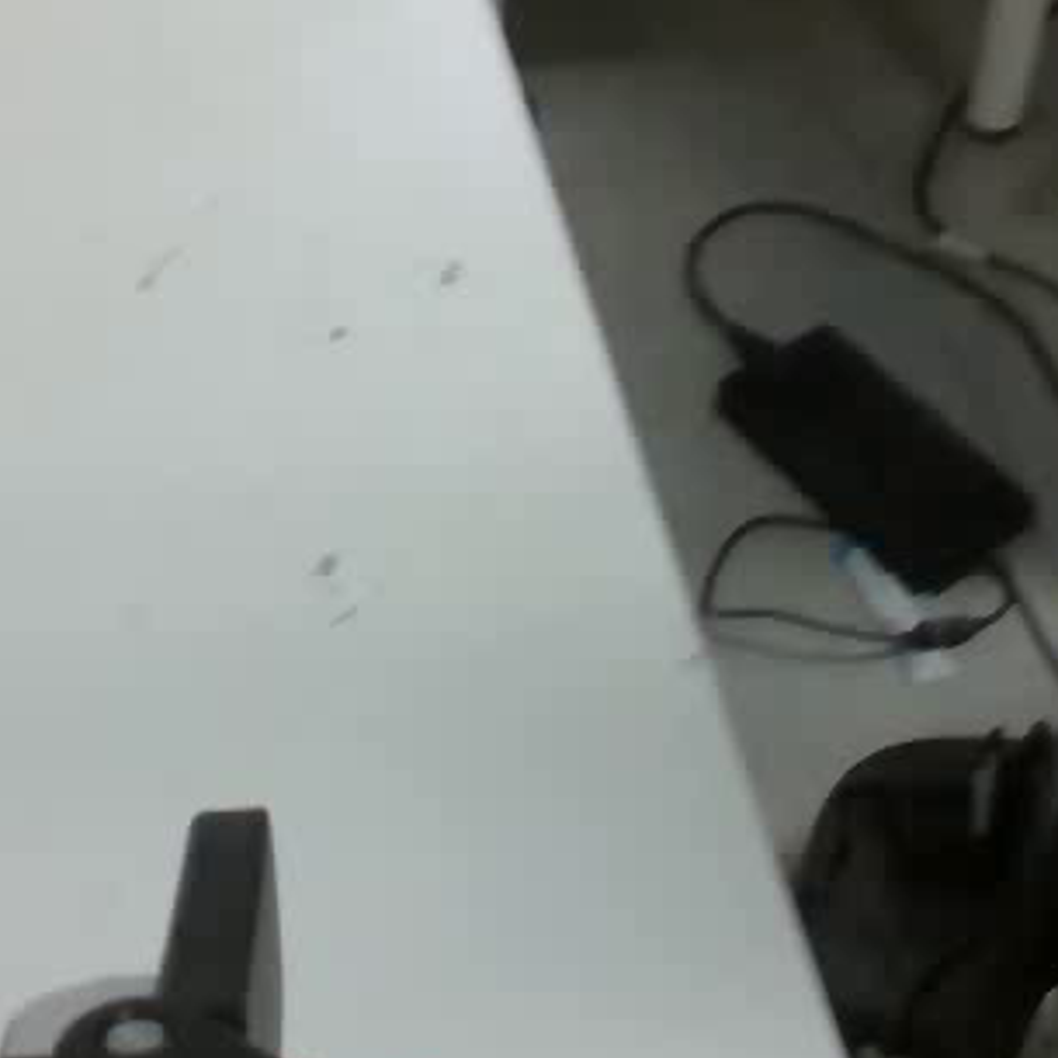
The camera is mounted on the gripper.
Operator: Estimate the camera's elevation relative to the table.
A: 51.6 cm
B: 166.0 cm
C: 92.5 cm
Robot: A
